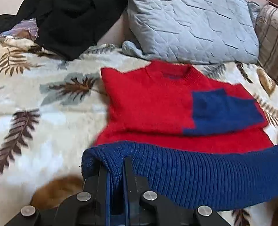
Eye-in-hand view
what depth is the red-and-blue knit sweater located at (160, 104) at
In cm, please.

33.7 cm from the camera.

Which is closest to the camera between the surface at (65, 89) and the black garment located at (73, 6)?

That would be the surface at (65, 89).

Depth reading at the grey quilted pillow located at (189, 18)? In cm, please.

Around 50.2 cm.

In this picture, how far from the camera is the surface at (119, 162)? In cm, please.

It's about 11.1 cm away.

Identify whichever of the surface at (14, 51) and the surface at (62, 110) lies farther from the camera.

That's the surface at (14, 51).

Who's closer to the camera, the surface at (139, 170) or the surface at (184, 11)?

Looks like the surface at (139, 170).

Let me know the depth of the surface at (82, 40). In cm, please.

51.1 cm, roughly.

What's the distance between the red-and-blue knit sweater located at (160, 104) and the grey quilted pillow located at (189, 18)? In cm, please.

Estimated: 35.7 cm.

